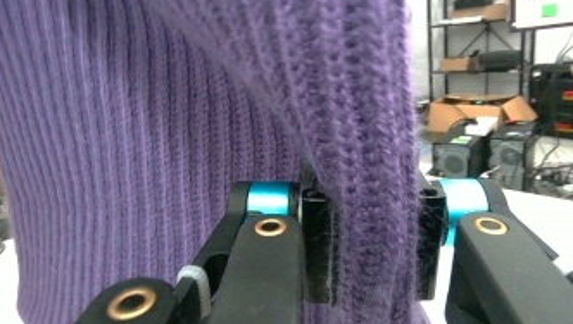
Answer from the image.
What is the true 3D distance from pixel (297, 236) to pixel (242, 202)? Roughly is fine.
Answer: 2 cm
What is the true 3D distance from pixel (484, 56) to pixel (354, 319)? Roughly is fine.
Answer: 325 cm
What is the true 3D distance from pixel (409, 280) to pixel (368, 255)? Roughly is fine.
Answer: 1 cm
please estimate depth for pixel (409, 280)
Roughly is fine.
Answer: 8 cm
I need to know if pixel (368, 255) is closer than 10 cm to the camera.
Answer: yes
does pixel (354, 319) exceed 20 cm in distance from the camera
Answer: no
